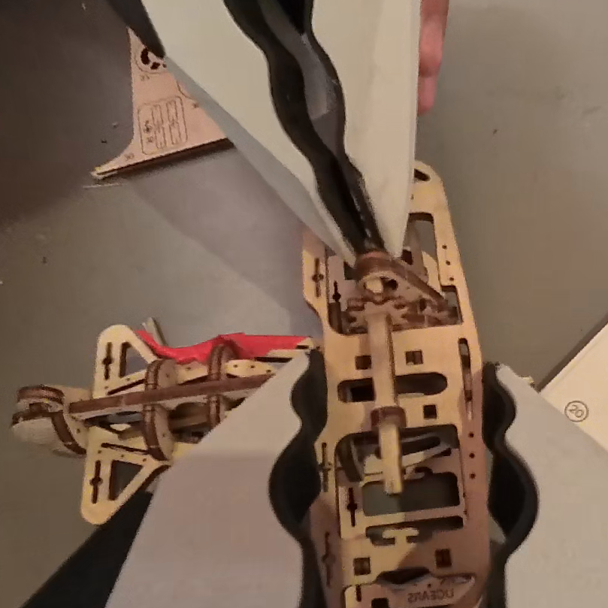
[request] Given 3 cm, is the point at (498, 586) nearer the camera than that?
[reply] No
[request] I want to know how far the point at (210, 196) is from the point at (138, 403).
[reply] The distance is about 11.2 cm.
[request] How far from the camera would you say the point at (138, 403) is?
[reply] The depth is 16.5 cm.
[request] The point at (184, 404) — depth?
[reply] About 17.4 cm from the camera.
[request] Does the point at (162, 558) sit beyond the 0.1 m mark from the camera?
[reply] No
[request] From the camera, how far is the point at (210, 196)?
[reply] 25.6 cm.
